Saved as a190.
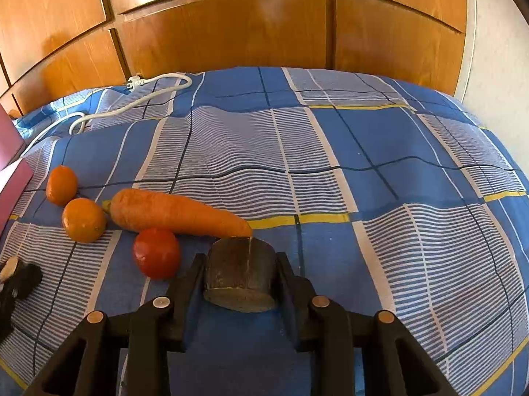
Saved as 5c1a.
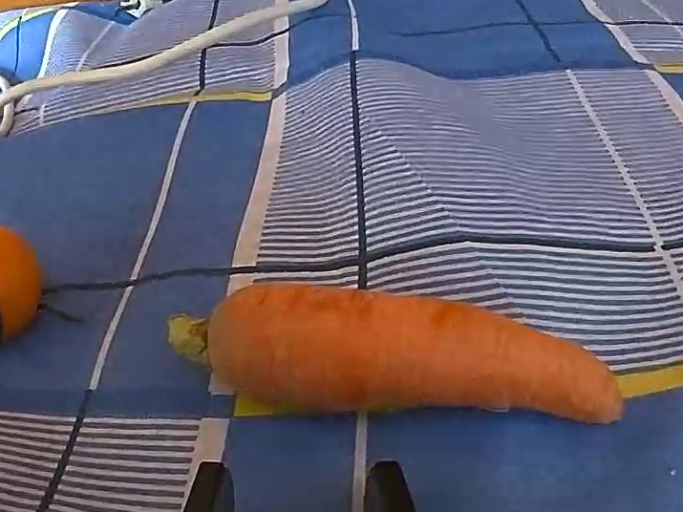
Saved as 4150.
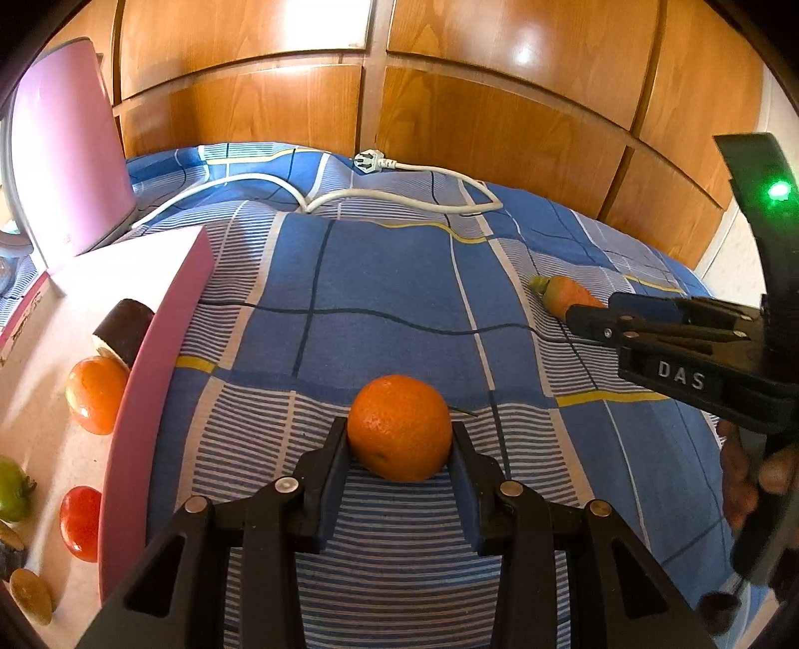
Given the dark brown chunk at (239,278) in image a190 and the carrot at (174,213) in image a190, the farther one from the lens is the carrot.
